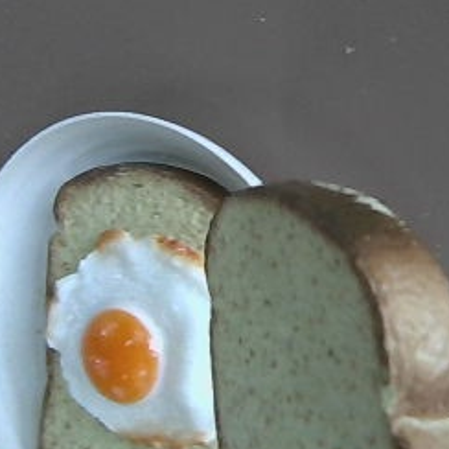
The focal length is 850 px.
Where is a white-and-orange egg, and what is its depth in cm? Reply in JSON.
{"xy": [129, 315], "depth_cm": 34.4}
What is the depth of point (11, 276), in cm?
39.9
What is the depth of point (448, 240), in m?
0.314
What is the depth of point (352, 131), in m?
0.330
